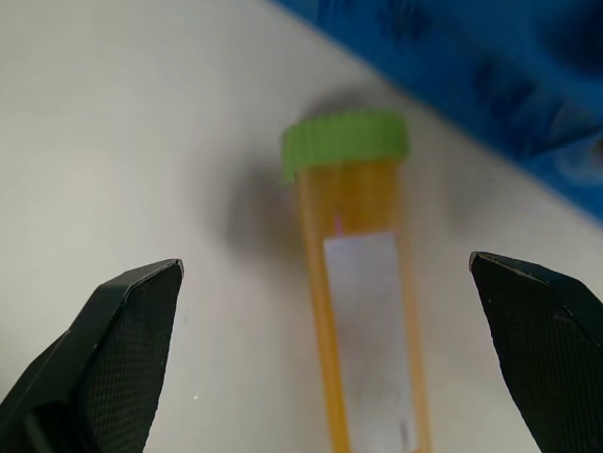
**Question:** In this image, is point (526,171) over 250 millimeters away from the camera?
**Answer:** no

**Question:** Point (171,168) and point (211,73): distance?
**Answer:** 32 millimeters

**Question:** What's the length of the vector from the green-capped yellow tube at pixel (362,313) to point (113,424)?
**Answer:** 64 millimeters

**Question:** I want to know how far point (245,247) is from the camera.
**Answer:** 128 millimeters

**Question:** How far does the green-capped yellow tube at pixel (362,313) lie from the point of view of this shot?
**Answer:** 107 millimeters

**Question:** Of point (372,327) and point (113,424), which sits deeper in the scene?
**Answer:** point (372,327)

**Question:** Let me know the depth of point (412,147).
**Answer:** 127 millimeters

